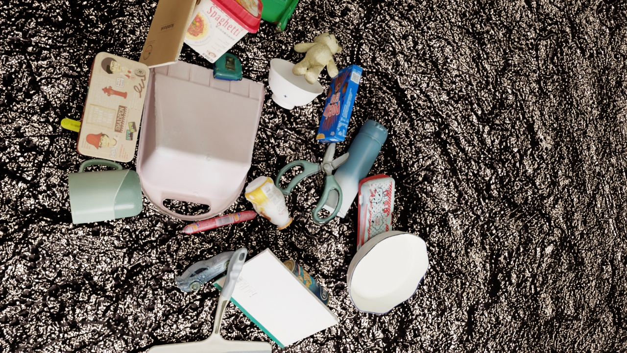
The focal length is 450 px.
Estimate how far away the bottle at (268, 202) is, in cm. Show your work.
Edges: (253, 180), (287, 226)
True size parallel to the image plane ~ 11.3 cm
Apparent size = sqrt((287 - 253)**2 + (226 - 180)**2) = 57 px
Depth = focal length * true size / apparent size = 450 * 11.3 / 57 = 89.2 cm
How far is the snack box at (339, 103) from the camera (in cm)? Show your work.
Edges: (349, 66), (329, 143)
True size parallel to the image plane ~ 16.6 cm
Apparent size = sqrt((349 - 329)**2 + (143 - 66)**2) = 80 px
Depth = focal length * true size / apparent size = 450 * 16.6 / 80 = 93.4 cm
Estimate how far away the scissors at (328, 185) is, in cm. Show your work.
Edges: (334, 142), (285, 195)
True size parallel to the image plane ~ 14.7 cm
Apparent size = sqrt((334 - 285)**2 + (195 - 142)**2) = 72 px
Depth = focal length * true size / apparent size = 450 * 14.7 / 72 = 91.9 cm
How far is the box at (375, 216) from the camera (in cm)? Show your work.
Edges: (388, 175), (358, 249)
True size parallel to the image plane ~ 17.0 cm
Apparent size = sqrt((388 - 358)**2 + (249 - 175)**2) = 80 px
Depth = focal length * true size / apparent size = 450 * 17.0 / 80 = 95.6 cm
